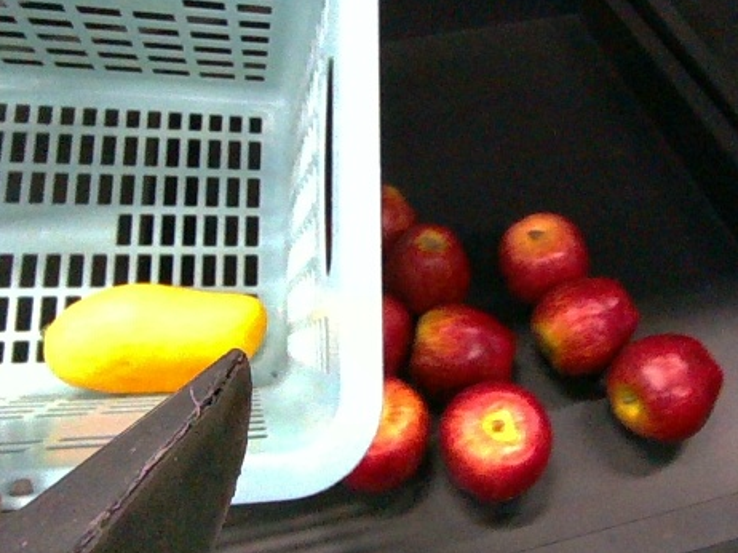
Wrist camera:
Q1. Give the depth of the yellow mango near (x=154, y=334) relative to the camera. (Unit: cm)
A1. 34.7

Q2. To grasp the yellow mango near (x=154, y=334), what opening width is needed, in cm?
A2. 6.0

